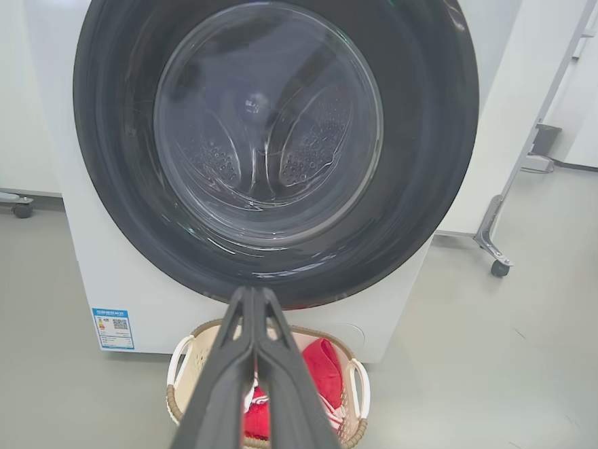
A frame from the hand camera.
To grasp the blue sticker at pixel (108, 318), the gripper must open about six centimetres.
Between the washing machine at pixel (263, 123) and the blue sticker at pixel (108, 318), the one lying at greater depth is the blue sticker.
